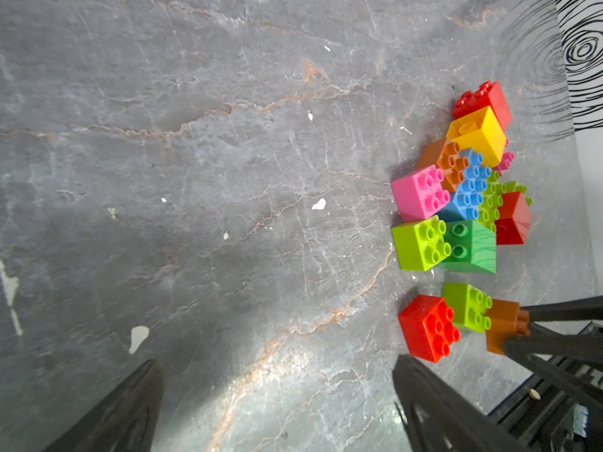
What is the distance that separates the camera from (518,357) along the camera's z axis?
0.705 ft

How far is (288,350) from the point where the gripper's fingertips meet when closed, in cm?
4.9

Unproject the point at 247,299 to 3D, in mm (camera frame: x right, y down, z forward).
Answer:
(-29, 36, 130)

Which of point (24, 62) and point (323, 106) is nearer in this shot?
point (24, 62)

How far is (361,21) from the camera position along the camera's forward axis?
8.07 inches

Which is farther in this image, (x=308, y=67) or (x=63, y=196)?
(x=308, y=67)

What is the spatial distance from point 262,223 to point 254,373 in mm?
73

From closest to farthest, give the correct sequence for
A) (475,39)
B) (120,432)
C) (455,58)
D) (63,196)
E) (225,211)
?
1. (120,432)
2. (63,196)
3. (225,211)
4. (455,58)
5. (475,39)

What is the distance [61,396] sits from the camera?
0.277 feet

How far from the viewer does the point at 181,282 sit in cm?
11.2

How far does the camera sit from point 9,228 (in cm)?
8.0

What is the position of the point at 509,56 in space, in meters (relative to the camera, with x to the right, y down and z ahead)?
(0.284, -0.219, 0.383)

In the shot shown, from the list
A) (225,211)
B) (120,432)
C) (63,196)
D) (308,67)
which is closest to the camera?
(120,432)

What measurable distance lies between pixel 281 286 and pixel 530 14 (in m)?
0.606

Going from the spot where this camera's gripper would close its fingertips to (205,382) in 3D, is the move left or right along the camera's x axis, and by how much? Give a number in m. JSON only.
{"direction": "left", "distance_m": 0.035}

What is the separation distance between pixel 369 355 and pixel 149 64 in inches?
7.93

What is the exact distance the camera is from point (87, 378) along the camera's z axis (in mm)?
89

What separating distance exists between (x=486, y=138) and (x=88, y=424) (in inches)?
11.89

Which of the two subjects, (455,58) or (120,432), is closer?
(120,432)

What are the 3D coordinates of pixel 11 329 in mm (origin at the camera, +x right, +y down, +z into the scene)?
(-101, 34, 78)

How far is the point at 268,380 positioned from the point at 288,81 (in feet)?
0.535

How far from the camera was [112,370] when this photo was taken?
9.4cm

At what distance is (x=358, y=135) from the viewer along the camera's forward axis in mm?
191

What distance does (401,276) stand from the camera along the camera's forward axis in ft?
0.670

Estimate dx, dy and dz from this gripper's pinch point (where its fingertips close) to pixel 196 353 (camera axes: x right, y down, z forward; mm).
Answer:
(-39, 4, 18)

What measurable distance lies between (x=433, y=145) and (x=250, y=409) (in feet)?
0.756

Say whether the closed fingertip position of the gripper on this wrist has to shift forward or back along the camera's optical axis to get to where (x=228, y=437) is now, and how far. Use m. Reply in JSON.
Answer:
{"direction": "forward", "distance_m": 0.023}
